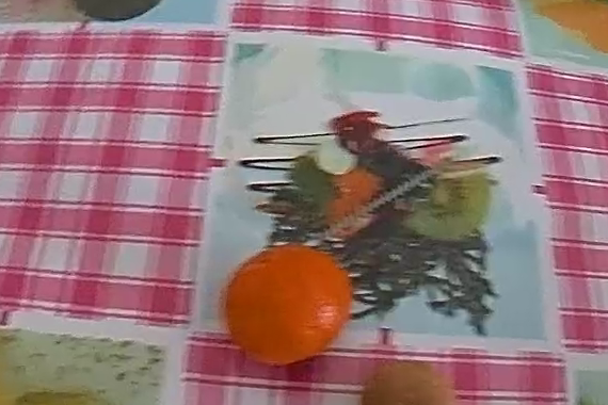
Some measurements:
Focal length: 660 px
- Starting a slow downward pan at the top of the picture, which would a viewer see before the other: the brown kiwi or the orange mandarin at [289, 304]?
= the orange mandarin
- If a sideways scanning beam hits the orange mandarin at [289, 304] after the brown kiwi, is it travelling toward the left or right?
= left
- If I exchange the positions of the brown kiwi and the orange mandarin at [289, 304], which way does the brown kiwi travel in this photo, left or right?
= left
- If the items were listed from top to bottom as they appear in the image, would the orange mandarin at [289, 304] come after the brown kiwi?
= no
